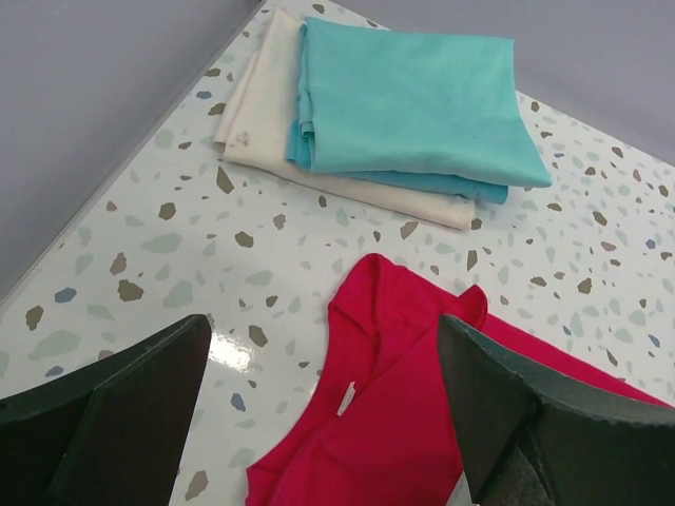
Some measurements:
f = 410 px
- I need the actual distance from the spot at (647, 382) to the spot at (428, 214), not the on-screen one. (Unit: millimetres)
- 282 mm
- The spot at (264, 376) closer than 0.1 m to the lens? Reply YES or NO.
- NO
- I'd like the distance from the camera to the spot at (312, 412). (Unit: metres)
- 0.333 m
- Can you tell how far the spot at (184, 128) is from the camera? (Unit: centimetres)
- 42.0 cm
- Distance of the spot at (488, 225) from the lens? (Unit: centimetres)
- 45.5 cm
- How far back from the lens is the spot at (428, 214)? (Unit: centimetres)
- 42.3 cm
